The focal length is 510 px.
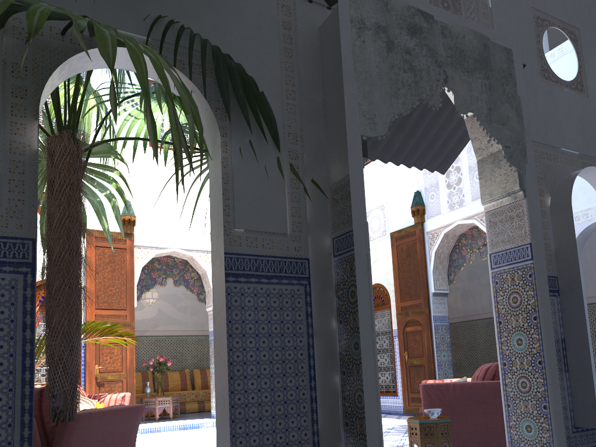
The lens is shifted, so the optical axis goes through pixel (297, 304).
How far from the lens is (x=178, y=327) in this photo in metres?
9.05

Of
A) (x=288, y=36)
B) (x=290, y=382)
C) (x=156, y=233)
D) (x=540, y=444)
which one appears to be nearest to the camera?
(x=290, y=382)

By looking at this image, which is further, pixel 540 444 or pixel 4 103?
pixel 540 444

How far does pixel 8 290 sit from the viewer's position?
5.70ft

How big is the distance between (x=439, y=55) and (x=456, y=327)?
7.19 metres

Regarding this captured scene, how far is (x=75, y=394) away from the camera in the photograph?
2.16 m

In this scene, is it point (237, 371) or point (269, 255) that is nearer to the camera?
point (237, 371)

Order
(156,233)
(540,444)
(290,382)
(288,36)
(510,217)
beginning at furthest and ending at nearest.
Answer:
(156,233), (510,217), (540,444), (288,36), (290,382)

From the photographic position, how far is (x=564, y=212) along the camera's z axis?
320 cm

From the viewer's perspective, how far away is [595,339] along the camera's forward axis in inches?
275

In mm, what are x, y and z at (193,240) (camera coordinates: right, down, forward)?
(-1424, -864, 6951)

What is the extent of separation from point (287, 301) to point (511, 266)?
136cm

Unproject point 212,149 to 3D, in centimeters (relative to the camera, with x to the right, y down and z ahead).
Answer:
(-36, -65, 213)

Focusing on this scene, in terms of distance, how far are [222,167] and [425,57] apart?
3.82 ft

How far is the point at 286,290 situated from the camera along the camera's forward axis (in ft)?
7.43

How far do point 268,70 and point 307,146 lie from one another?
0.39 m

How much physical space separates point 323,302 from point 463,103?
4.12ft

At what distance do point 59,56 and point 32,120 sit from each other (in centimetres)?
29

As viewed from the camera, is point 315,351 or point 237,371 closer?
point 237,371

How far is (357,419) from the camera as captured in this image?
2222 millimetres

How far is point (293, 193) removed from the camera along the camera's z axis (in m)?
2.35

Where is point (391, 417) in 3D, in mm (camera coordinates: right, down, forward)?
(1250, 1510, 6781)

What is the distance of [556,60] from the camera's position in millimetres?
5103
